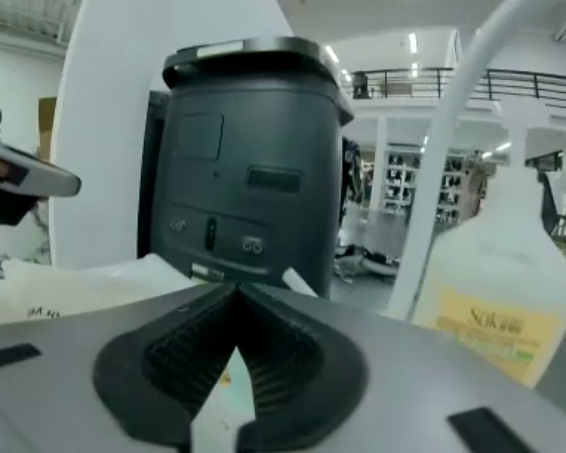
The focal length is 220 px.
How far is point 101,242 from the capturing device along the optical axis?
509 mm

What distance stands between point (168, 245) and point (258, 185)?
13.30 inches

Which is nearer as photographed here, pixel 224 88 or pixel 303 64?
pixel 303 64

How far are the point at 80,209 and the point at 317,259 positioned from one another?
0.615 metres

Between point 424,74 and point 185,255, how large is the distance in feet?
21.926

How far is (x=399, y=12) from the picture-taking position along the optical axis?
11.125 feet

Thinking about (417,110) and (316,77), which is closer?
(316,77)

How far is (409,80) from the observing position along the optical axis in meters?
4.667

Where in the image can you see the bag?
[42, 295]

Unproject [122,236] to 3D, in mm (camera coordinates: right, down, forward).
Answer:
(-463, 48, 560)

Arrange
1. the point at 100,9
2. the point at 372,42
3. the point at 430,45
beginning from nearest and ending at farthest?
the point at 100,9, the point at 430,45, the point at 372,42

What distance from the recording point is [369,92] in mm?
5285

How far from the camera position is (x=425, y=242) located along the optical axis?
0.452 feet

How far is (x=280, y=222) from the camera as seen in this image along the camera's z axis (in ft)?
1.698

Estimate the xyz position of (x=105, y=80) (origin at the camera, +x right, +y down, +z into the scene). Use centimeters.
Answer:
(-45.0, -35.9, 37.9)

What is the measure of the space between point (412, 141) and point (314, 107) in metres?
5.744

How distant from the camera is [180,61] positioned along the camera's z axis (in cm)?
43.2

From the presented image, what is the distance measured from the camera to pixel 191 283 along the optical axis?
0.401 meters
